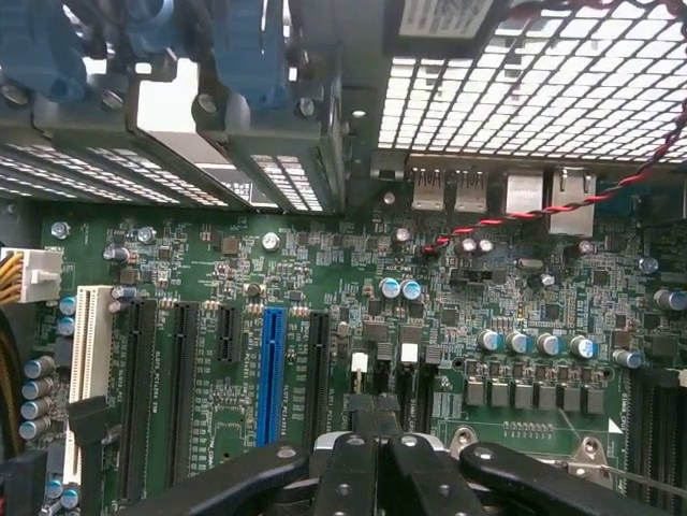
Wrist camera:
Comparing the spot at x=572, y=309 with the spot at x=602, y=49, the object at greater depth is the spot at x=572, y=309.
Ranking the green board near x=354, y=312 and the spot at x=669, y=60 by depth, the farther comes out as the green board near x=354, y=312.
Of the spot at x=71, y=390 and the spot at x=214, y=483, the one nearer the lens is the spot at x=214, y=483.
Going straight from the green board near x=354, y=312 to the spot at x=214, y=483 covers 0.117 m.
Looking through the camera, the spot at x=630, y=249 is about 0.190 m away.
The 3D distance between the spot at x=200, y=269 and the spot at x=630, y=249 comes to 0.197 m.
